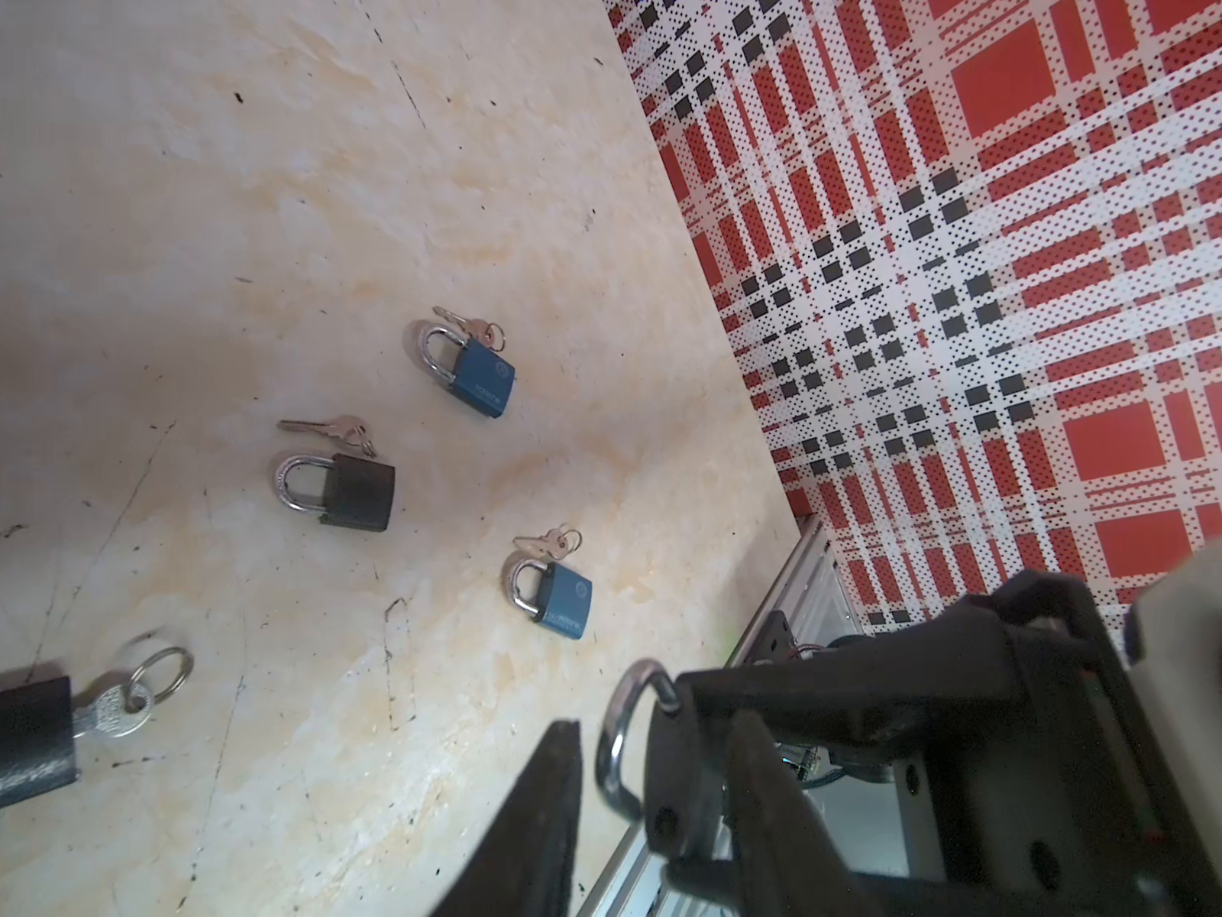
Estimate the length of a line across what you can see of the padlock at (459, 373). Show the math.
Physical size ≈ 3.6 cm
Endpoints: (449, 390), (480, 342)
Size in pixels = sqrt((480 - 449)^2 + (390 - 342)^2) = 57 px
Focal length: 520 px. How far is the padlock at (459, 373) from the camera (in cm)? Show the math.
Depth = focal length * physical size / size in pixels = 520 * 3.6 / 57 = 32.8 cm
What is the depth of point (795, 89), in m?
0.592
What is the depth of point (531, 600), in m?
0.327
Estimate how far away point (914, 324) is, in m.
0.605
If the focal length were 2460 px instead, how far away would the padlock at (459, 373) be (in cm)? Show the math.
Depth = focal length * physical size / size in pixels = 2460 * 3.6 / 57 = 155.4 cm
